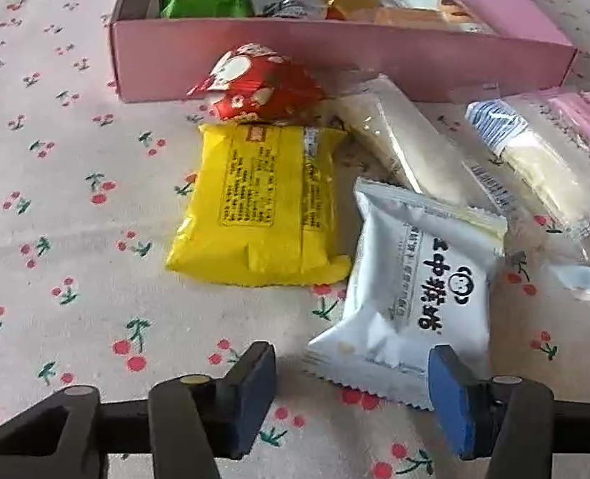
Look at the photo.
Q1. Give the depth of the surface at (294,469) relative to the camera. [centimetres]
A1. 14.5 centimetres

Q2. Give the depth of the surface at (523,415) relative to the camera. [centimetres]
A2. 8.6 centimetres

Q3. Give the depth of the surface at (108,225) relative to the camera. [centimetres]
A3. 19.8 centimetres

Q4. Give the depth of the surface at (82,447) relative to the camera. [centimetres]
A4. 7.6 centimetres

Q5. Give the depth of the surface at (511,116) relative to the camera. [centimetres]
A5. 24.0 centimetres

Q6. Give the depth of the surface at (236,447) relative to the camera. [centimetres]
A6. 10.4 centimetres

